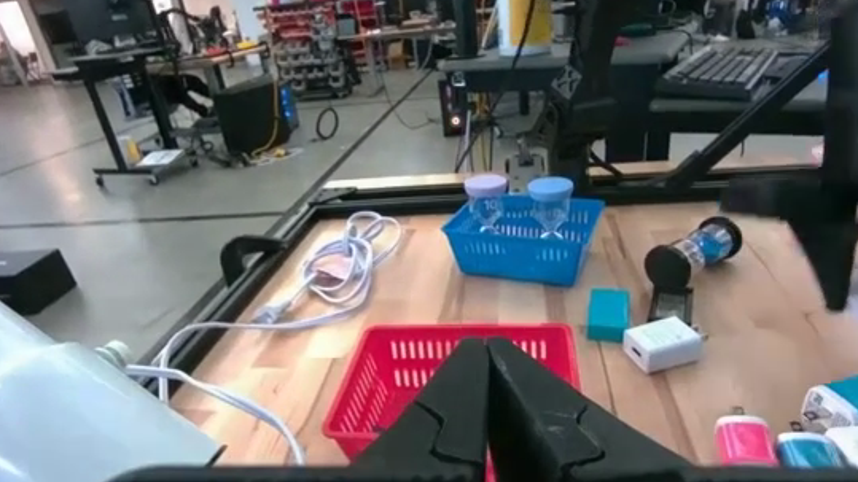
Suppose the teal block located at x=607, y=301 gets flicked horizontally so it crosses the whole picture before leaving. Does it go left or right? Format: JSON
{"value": "left"}
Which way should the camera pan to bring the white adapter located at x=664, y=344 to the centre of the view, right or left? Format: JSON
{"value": "right"}
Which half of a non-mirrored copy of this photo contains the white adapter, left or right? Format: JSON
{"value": "right"}
